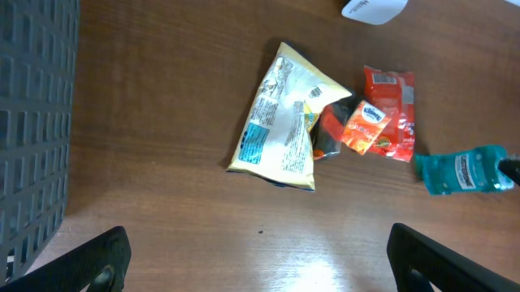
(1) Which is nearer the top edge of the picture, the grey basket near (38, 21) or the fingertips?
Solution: The grey basket near (38, 21)
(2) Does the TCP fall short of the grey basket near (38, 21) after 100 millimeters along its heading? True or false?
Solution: True
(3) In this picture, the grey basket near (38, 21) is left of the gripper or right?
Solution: Left
